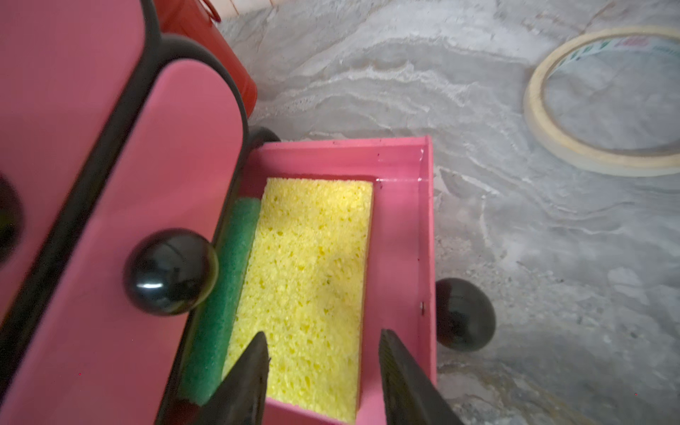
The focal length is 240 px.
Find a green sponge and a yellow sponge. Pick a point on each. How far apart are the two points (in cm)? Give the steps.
Green sponge: at (202, 375), depth ≈ 13.5 cm
Yellow sponge: at (303, 287), depth ≈ 14.5 cm
Difference in the image plane ≈ 7.2 cm
Depth difference = 14.5 − 13.5 = 1.0 cm
Distance = √(difference in the image plane² + depth difference²) = √(7.2² + 1.0²) = 7.3 cm
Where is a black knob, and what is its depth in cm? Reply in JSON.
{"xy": [171, 267], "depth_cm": 8.6}
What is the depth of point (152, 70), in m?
0.096
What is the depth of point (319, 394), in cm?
12.5
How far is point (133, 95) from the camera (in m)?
0.090
